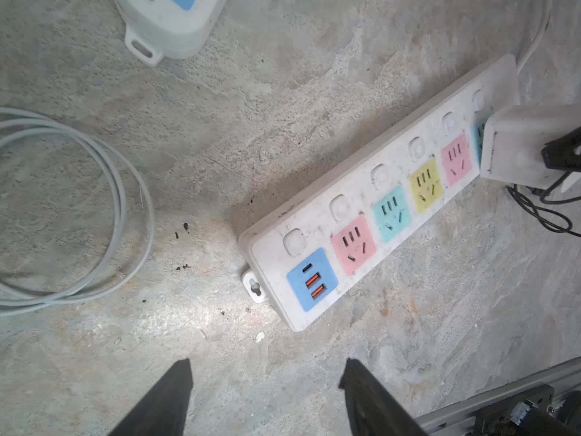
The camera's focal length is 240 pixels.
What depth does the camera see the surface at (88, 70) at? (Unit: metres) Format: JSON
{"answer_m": 0.128}
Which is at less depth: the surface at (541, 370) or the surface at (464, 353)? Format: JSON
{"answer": "surface at (464, 353)"}
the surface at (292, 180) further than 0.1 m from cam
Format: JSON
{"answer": true}
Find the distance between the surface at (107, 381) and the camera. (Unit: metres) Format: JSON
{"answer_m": 0.145}
